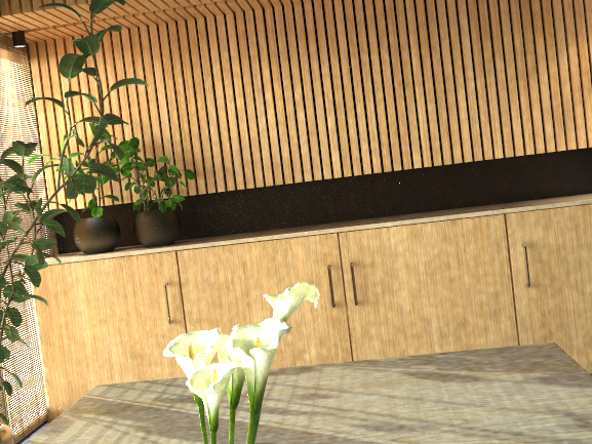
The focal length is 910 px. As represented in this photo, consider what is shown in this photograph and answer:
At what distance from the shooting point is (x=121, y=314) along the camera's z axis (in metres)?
6.96

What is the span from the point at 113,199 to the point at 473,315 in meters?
3.02

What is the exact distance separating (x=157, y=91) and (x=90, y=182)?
2.51 m

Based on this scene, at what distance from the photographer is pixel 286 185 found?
7.61 m

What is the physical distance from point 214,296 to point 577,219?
272cm

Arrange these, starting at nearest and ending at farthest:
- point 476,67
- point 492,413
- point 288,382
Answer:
1. point 492,413
2. point 288,382
3. point 476,67

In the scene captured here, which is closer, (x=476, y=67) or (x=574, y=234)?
(x=574, y=234)

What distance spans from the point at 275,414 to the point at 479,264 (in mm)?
4103

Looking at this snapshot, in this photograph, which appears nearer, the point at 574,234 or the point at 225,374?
the point at 225,374

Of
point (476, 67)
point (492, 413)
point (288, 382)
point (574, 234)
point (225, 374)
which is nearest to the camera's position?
point (225, 374)

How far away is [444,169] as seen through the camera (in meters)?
7.51

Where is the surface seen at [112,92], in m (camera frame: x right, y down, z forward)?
(-1.52, -1.07, 7.48)

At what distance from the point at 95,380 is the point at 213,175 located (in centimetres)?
190

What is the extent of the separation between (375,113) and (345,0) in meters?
0.94

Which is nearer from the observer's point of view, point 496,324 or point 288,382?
point 288,382

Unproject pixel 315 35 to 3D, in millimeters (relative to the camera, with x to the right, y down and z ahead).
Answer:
(159, -1540, 7530)

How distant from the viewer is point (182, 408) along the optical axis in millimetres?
3111

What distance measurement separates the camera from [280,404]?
119 inches

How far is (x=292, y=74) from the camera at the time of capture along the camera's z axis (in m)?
7.36

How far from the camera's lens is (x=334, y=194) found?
7592 mm

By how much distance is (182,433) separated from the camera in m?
2.79

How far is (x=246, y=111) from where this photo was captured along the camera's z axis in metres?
7.61

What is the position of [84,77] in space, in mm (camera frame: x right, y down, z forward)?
(-1755, -1201, 7493)
